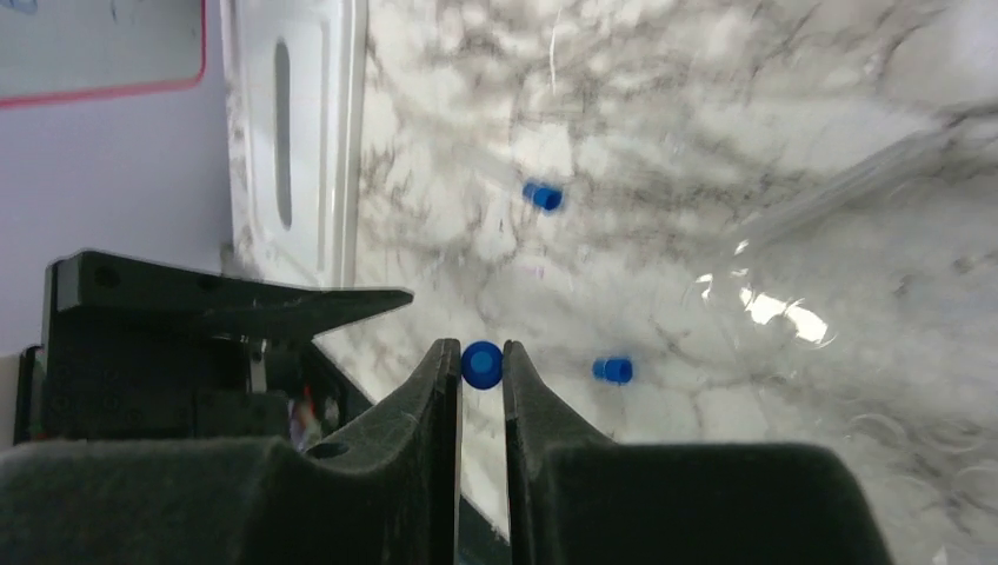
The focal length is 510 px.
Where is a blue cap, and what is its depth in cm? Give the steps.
Location: (483, 356)
Edge pixels: (481, 341), (481, 389)
Apparent size = 389 - 341 = 48 px
Real size ~ 1.3 cm
Depth = focal length * real size / apparent size = 510 * 1.3 / 48 = 13.8 cm
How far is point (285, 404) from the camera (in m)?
0.240
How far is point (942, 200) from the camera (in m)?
0.156
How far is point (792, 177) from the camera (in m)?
0.185
